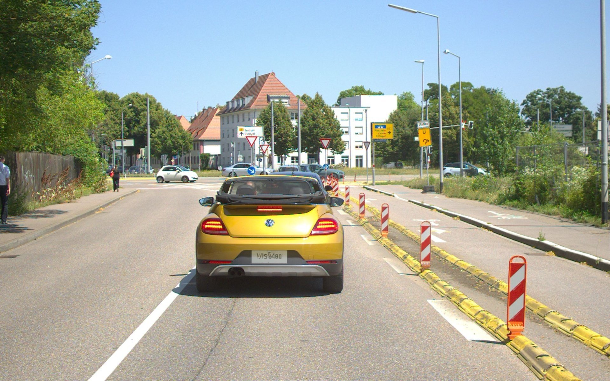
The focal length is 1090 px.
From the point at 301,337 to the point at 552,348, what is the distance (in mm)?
2285

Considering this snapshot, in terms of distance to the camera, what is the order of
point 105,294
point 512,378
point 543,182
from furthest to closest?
point 543,182 → point 105,294 → point 512,378

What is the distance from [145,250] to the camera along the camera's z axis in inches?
818

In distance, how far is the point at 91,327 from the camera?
35.6ft

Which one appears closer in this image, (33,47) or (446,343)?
(446,343)

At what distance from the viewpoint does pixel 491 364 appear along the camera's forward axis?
9.01m

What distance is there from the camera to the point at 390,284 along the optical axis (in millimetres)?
14753

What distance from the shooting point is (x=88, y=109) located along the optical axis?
31.3 m

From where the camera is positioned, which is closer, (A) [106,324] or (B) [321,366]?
(B) [321,366]

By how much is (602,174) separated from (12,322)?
19.4 metres

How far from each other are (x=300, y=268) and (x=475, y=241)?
11.7 m

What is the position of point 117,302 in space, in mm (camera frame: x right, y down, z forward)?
(-2200, 1357, 12885)

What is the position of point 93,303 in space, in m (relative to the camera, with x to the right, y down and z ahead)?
(-2.46, 1.37, 12.78)

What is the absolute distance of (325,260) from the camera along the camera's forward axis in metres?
12.2

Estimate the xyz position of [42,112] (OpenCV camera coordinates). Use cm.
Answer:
(-719, -204, 3004)

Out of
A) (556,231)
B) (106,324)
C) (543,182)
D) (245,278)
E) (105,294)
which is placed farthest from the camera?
(543,182)

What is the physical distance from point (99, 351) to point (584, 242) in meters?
13.6

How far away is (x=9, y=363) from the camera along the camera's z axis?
8.96m

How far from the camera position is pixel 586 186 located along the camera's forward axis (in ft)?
99.4

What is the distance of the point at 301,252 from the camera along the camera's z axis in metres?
12.1

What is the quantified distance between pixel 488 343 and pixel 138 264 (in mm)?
9088

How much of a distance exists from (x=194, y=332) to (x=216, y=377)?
2.27 m

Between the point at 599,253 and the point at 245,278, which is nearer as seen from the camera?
the point at 245,278
